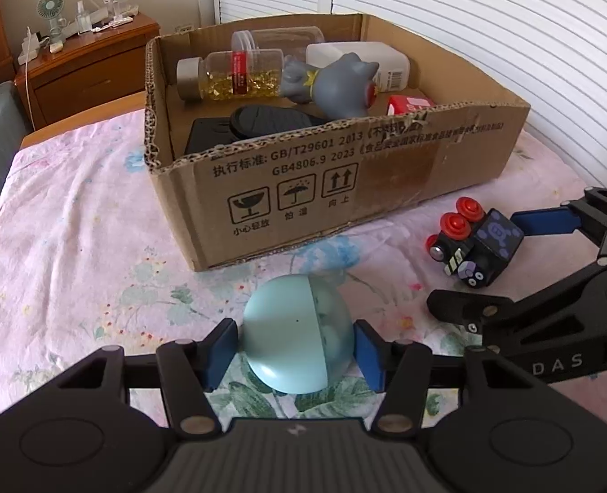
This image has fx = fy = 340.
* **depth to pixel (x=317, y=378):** 13 centimeters
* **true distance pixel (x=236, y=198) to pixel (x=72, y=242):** 14 centimeters
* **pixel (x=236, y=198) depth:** 15 centimeters
